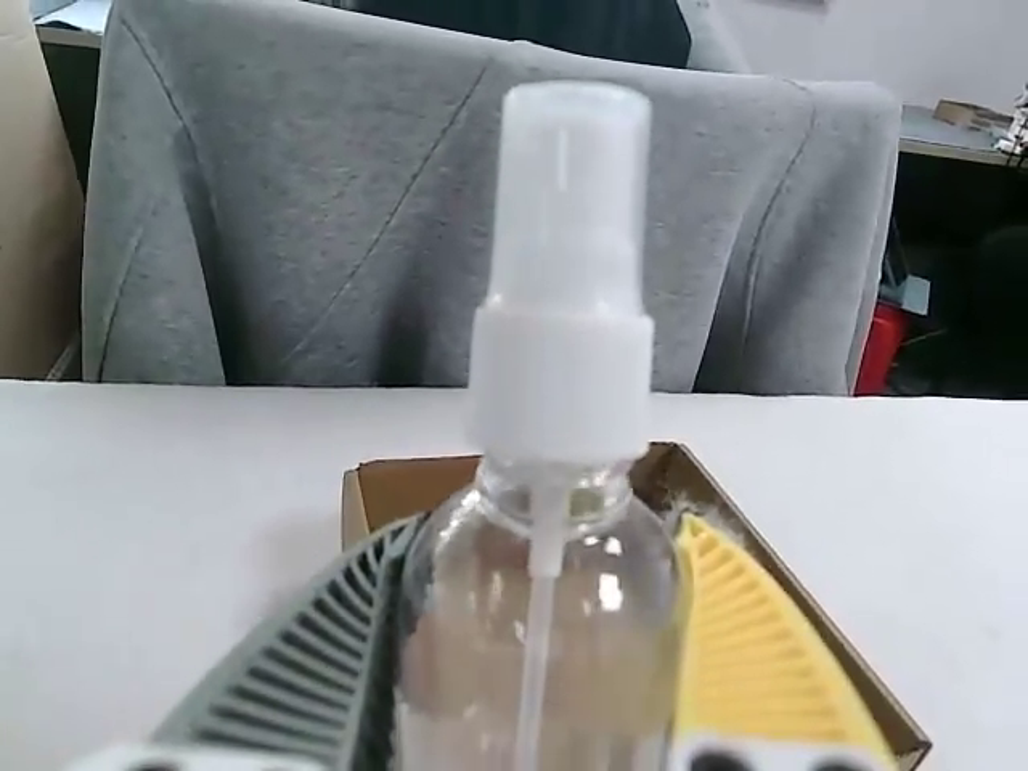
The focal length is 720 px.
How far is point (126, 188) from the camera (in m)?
0.403
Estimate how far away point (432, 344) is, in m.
0.479
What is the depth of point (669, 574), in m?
0.095
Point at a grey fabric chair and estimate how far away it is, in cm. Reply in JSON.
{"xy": [320, 211], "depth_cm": 42.0}
